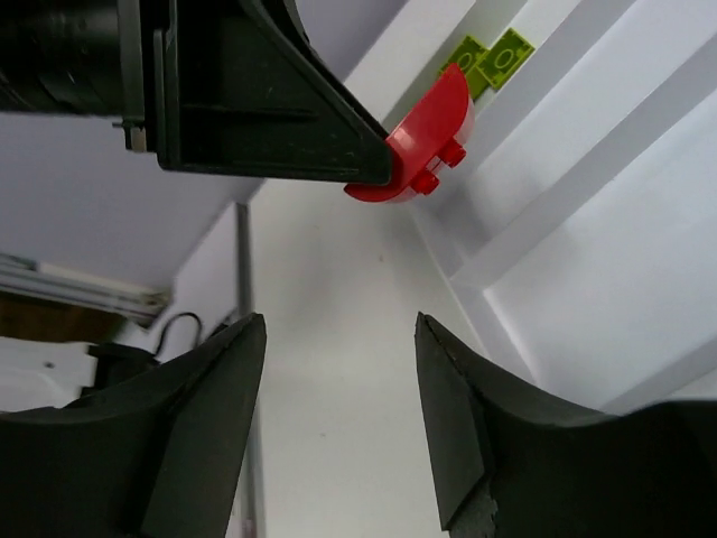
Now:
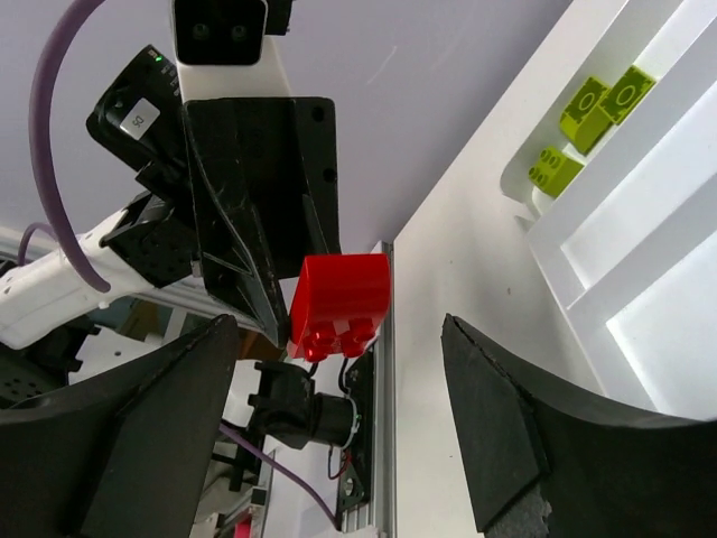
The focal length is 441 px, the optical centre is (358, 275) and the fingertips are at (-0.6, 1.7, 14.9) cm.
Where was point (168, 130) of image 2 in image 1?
out of view
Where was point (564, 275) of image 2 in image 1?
[445, 246]
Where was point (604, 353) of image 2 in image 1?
[484, 321]
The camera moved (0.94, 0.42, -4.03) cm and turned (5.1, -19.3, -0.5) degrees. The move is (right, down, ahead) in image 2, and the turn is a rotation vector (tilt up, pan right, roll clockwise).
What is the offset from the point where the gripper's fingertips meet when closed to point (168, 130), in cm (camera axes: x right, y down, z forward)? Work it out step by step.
Same point in image 1: out of view, so can't triangulate
Depth by eye ≈ 27.7 cm
Right of the camera ≈ -12.1 cm
Down from the camera ≈ -9.2 cm
Offset = (right, down, depth) − fingertips = (-12.1, -9.2, 27.7) − (-0.6, 1.7, 14.9) = (-11.5, -10.9, 12.8) cm
Between the fingers? no
